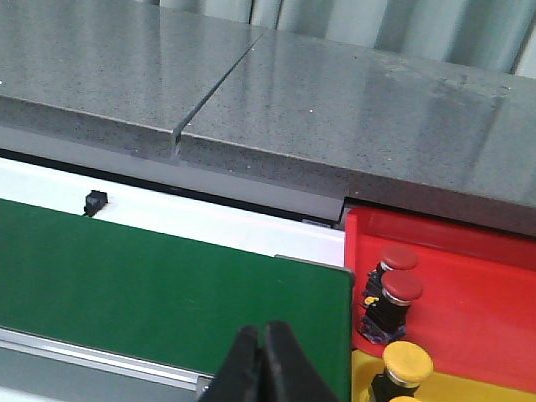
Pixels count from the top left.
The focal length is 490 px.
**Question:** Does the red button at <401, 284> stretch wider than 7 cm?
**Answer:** No

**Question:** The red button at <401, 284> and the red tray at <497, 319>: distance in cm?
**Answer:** 16.7 cm

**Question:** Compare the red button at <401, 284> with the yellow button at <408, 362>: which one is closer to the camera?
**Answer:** The yellow button

